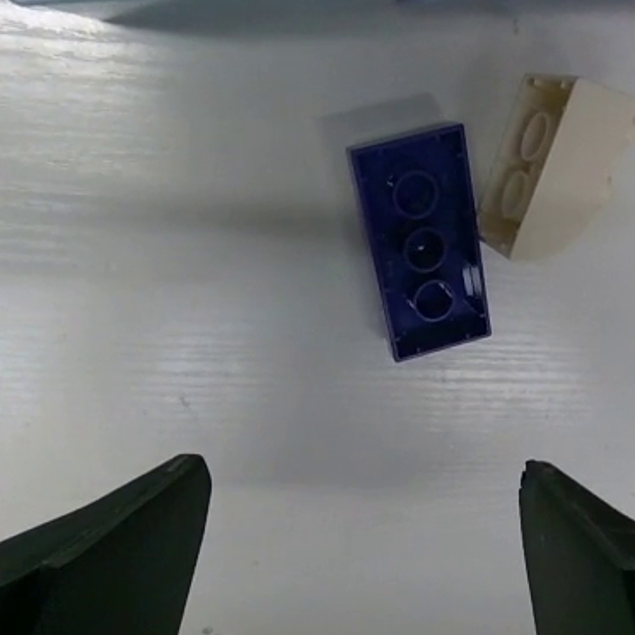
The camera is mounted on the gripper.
Prompt: Cutting the photo along a vertical line between the whitish brick @ column 553, row 168 and the dark blue brick @ column 420, row 239, which half, left or right, would the whitish brick @ column 553, row 168 end up in?
Response: Right.

Prompt: To stop the dark blue brick @ column 420, row 239 from being pushed sideways into the whitish brick @ column 553, row 168, which side of the dark blue brick @ column 420, row 239 should a stopper go on, right or left, as the camera sees it?
Response: Right.

